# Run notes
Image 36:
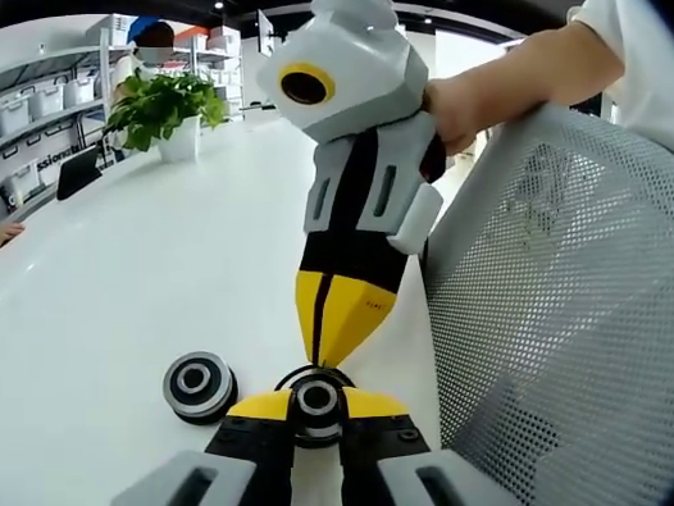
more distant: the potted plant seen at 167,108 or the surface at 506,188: potted plant seen at 167,108
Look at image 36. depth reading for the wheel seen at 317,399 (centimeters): 11.6
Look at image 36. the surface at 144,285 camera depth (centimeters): 21.4
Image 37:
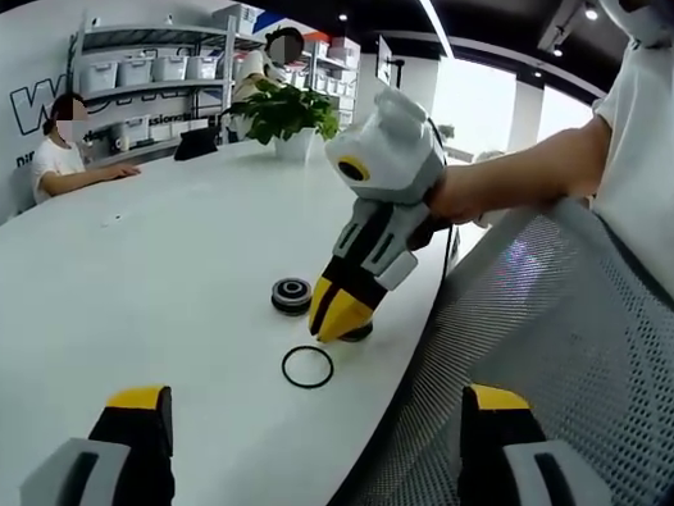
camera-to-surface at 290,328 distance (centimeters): 25.4
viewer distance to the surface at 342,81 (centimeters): 397.5
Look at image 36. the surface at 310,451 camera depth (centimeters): 10.9
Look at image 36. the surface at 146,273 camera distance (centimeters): 23.0
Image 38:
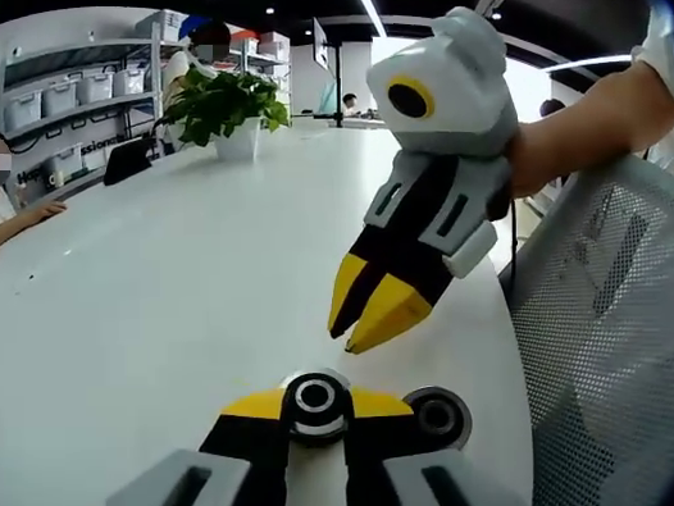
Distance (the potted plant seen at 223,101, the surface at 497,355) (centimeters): 79.6
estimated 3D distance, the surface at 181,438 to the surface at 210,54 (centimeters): 168.0
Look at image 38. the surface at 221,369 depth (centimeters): 15.0
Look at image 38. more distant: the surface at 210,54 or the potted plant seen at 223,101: surface at 210,54
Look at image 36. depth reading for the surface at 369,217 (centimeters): 12.3
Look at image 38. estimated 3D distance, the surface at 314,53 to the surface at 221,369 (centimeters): 200.5
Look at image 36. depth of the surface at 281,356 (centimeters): 16.0
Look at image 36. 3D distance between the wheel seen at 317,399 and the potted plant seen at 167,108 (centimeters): 79.3
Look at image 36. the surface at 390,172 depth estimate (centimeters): 12.4
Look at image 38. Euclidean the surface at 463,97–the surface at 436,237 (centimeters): 7.2
